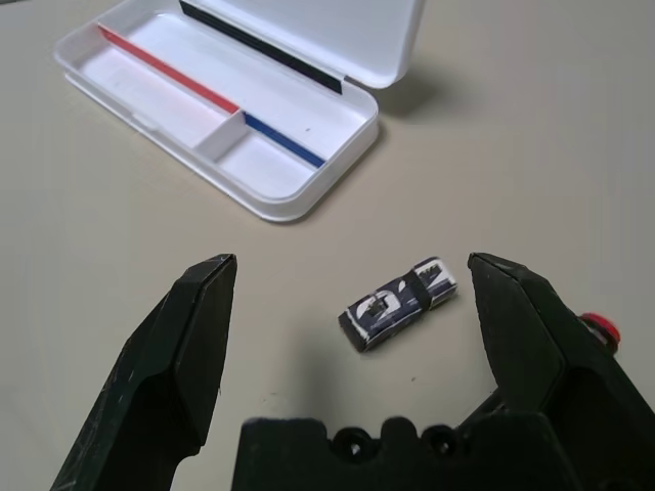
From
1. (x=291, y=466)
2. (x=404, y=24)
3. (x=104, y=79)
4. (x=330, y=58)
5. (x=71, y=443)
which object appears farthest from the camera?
(x=104, y=79)

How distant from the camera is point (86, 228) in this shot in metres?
0.196

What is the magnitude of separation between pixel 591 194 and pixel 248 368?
0.576ft

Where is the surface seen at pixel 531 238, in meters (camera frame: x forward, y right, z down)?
(0.180, 0.095, -0.003)

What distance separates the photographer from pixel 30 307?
17.8cm

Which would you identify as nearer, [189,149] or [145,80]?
[189,149]

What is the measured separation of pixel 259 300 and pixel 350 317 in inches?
1.71

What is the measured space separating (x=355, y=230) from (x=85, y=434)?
143 mm

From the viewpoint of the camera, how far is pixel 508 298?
0.097 m

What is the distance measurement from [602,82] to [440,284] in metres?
0.165

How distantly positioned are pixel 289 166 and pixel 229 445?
0.133m

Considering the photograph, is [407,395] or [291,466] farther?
[407,395]

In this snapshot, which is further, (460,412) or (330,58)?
(330,58)

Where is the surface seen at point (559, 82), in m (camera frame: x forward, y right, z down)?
(0.225, 0.135, -0.092)

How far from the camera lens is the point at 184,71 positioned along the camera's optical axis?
248 mm

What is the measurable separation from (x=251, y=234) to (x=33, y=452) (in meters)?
0.120

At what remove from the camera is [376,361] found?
16.3cm

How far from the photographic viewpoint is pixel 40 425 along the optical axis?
154 mm

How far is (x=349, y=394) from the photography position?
156 millimetres

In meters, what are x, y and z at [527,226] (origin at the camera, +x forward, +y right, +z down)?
(0.183, 0.094, -0.008)

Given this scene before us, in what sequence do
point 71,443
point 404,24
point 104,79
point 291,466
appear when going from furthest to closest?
point 104,79
point 404,24
point 71,443
point 291,466

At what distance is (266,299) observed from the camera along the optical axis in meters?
0.177

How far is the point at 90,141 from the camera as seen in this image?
0.224 meters
